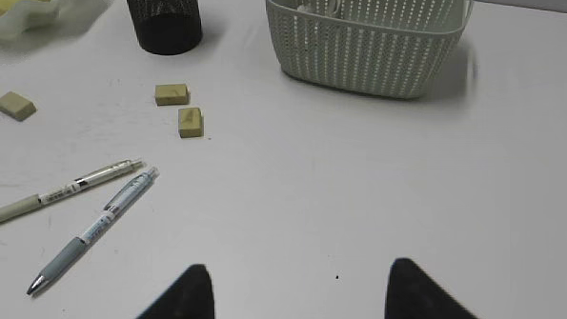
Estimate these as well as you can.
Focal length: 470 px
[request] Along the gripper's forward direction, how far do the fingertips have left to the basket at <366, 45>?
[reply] 14.7 in
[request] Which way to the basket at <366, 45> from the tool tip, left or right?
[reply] right
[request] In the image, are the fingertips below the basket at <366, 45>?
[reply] yes
